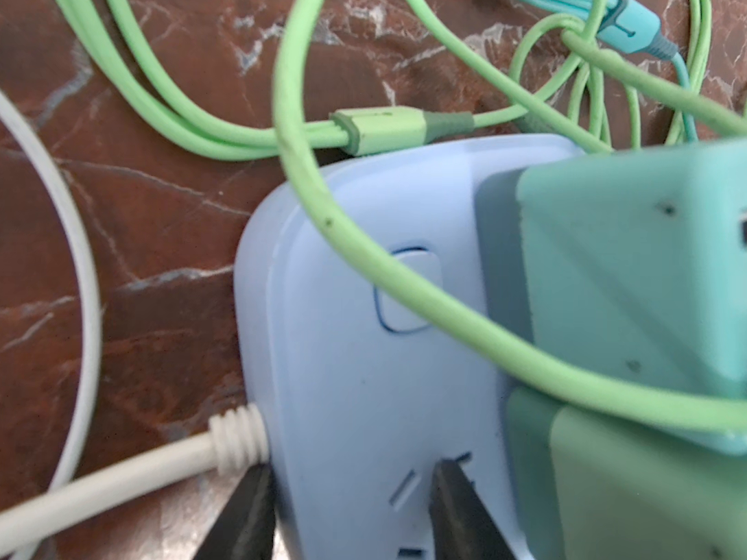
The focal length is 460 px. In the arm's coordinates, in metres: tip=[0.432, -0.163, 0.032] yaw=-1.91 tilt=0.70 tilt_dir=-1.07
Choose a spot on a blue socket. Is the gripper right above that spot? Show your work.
Blue socket: pixel (338, 328)
Going straight down, the gripper lands at: (348, 491)
Error right in the picture: about -0.006 m
Error up in the picture: about 0.033 m
Picture right, in the arm's axes = (cos(yaw), sin(yaw)) = (cos(-1.91), sin(-1.91)) = (-0.333, -0.943)
Picture up, in the arm's axes = (-sin(yaw), cos(yaw)) = (0.943, -0.333)
Move = error right * picture right + error up * picture up = -0.006 * (-0.333, -0.943) + 0.033 * (0.943, -0.333) = (0.033, -0.005) m
New position = tip + move = (0.432, -0.163) + (0.033, -0.005) = (0.465, -0.168) m
Distance to move = sqrt(0.033^2 + (-0.005)^2) = 0.033 m
Lined up (within 0.02 m)? 0.033 >= 0.02, so no
